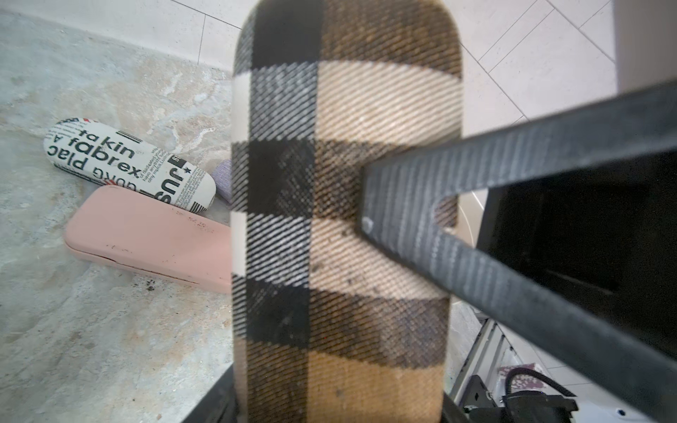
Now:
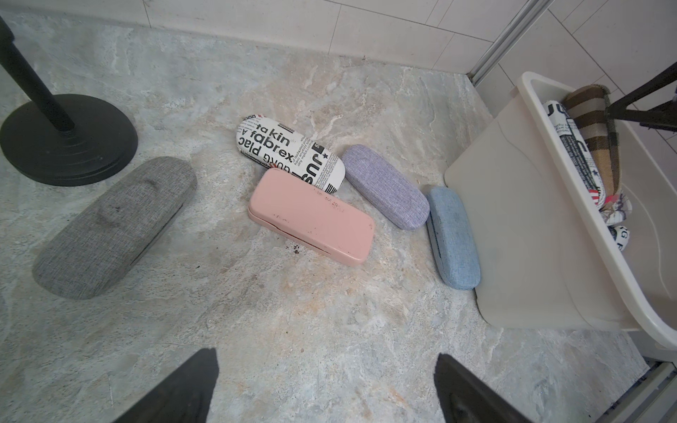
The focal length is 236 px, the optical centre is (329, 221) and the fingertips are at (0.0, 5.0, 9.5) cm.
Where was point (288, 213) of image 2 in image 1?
[129, 242]
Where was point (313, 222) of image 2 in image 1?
[170, 249]
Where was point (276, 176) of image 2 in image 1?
[108, 195]
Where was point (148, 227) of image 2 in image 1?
out of view
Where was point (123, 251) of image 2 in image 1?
out of view
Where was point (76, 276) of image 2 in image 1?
out of view
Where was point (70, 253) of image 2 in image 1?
out of view
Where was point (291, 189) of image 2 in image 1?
[132, 211]
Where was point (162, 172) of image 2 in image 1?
out of view
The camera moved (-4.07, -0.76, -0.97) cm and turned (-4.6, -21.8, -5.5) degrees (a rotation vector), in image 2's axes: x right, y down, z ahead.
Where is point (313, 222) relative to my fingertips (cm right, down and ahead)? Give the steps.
In image 1: (170, 249)
Lens distortion: small
With the camera's turn undone = (170, 249) rotated by (4.6, 21.8, 5.5) degrees = (278, 218)
Disparity in x = 278 − 313 = -35 px
Pixels from centre = 278 − 329 = -51 px
Depth = (focal length × move right − pixels from centre × move ahead) ÷ disparity = (236 × (-4.07) − (-51) × (-0.97)) ÷ (-35) = (-960.52 − 49.47) ÷ (-35) = -1009.99 ÷ (-35) = 28.9 cm
Right of the camera = (x − centre x) × depth ÷ focal length = (313 − 329) × 28.9 ÷ 236 = -2.0 cm
Down from the camera = (y − centre y) × depth ÷ focal length = (222 − 221) × 28.9 ÷ 236 = 0.1 cm
Offset = (right, down, depth) − fingertips = (-2.0, 0.1, 28.9) − (0.0, 5.0, 9.5) = (-2.0, -4.9, 19.4) cm
Is that point where the fingertips would close? no
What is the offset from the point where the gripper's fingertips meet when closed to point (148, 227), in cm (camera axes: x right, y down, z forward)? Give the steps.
In image 1: out of view, so can't triangulate
Depth by eye ≈ 23.3 cm
Right of the camera = (x − centre x) × depth ÷ focal length = (148 − 329) × 23.3 ÷ 236 = -17.9 cm
Down from the camera = (y − centre y) × depth ÷ focal length = (227 − 221) × 23.3 ÷ 236 = 0.6 cm
Offset = (right, down, depth) − fingertips = (-17.9, 0.6, 23.3) − (0.0, 5.0, 9.5) = (-17.9, -4.4, 13.8) cm
Is that point where the fingertips would close? no
